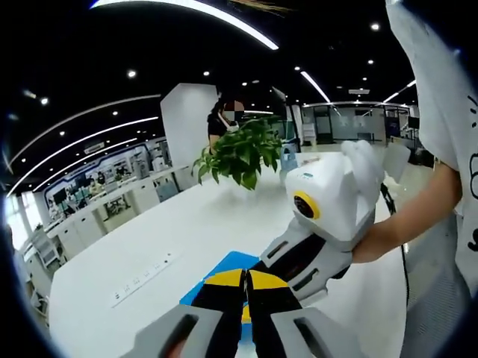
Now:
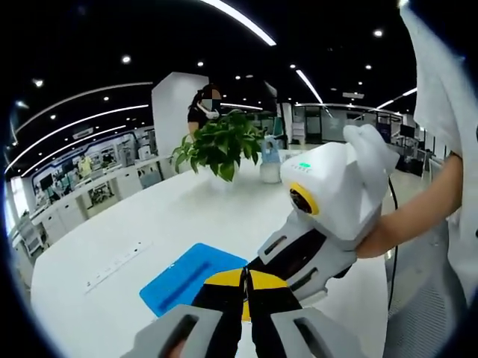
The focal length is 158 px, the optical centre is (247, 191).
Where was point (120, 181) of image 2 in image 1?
[136, 193]
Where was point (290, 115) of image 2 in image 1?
[300, 117]
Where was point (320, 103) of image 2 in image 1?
[327, 102]
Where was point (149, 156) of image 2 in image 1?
[163, 168]
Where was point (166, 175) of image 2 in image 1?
[182, 185]
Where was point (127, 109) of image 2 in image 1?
[137, 122]
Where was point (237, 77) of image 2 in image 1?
[244, 84]
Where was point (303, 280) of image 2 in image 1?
moved
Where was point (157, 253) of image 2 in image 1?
[188, 263]
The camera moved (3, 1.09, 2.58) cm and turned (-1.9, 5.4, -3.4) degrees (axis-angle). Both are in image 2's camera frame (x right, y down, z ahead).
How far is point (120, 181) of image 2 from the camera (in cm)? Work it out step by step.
Match in image 1: (136, 193)
Lens distortion: too large to triangulate
Estimated depth: about 182.8 cm
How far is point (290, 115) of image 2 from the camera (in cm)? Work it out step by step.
Match in image 1: (300, 117)
Lens distortion: too large to triangulate
Estimated depth: about 508.0 cm
